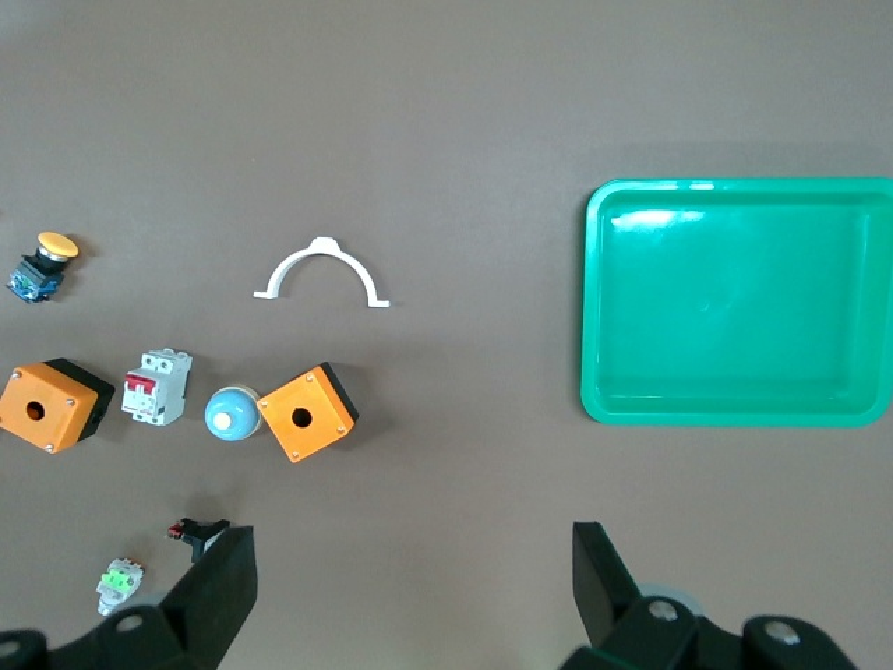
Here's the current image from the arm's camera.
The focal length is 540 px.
Q1. Which direction, left or right, would you tug the breaker @ [154, 387] to get it nearer the middle of the image?
A1. Right.

Q2. Does a band rising from the image's bottom edge touch the breaker @ [154, 387] before it touches the white clip @ [324, 244]?
A2. Yes.

Q3. If the white clip @ [324, 244] drifted to the right in the image and the breaker @ [154, 387] didn't move, would the two get closer horizontally?
A3. No.

Q4. Treating the picture as a map oriented with north at the top, which is further south: the breaker @ [154, 387] or the white clip @ [324, 244]?
A4. The breaker.

